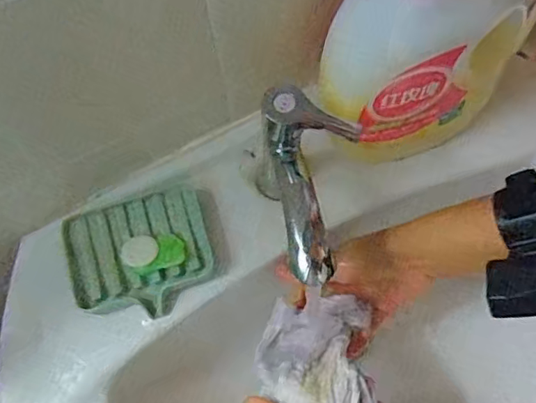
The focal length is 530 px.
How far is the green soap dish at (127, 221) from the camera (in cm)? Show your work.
Opposite edges: (65, 252), (225, 253)
Real size ≈ 12.7 cm
Apparent size = √((225 - 65)² + (253 - 252)²) = 160 px
Distance = focal length × real size / apparent size = 530 × 12.7 / 160 = 42.1 cm
